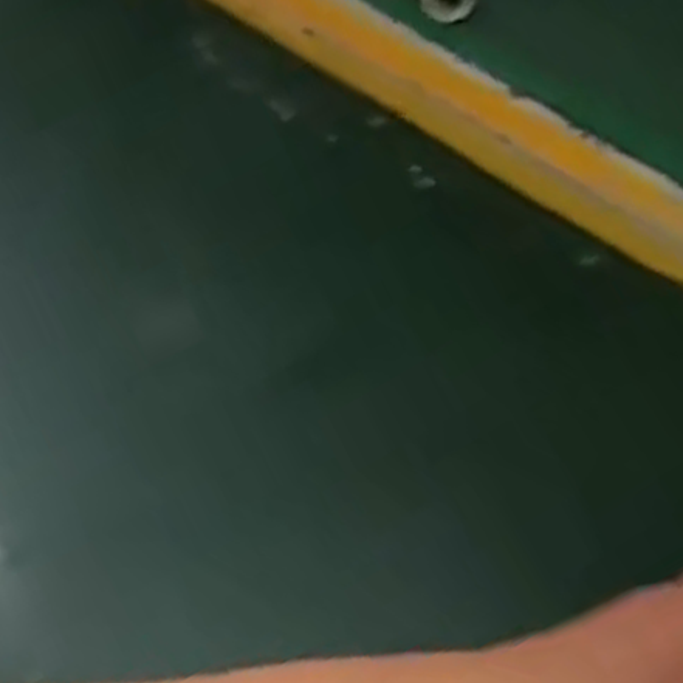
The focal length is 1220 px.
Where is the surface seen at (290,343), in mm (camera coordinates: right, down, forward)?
(-23, 0, 549)

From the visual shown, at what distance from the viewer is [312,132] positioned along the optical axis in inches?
23.60

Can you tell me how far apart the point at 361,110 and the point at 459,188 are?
0.233 feet

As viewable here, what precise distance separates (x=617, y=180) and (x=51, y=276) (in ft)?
0.90

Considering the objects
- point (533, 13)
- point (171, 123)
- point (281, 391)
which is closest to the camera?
point (281, 391)

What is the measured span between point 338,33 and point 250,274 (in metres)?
0.16

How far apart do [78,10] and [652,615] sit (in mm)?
453

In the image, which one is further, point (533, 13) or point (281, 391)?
point (533, 13)

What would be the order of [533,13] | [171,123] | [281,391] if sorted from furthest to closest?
[533,13]
[171,123]
[281,391]

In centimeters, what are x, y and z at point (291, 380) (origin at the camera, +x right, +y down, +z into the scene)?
(-2.3, 1.7, 54.5)

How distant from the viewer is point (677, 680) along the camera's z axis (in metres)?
0.33

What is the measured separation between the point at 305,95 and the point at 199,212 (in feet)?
0.30

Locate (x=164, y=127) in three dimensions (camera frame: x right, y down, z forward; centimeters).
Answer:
(-8.8, -10.7, 60.0)

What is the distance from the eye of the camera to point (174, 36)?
637 millimetres

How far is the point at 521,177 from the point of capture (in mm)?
580

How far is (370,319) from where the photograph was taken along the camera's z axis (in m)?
0.56

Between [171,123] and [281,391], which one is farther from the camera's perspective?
[171,123]

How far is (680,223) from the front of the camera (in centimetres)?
58.2

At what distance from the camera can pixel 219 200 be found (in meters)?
0.58

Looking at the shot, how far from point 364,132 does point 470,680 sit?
33.0 cm

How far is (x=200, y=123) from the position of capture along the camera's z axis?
1.971 feet

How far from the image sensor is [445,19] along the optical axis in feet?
2.24
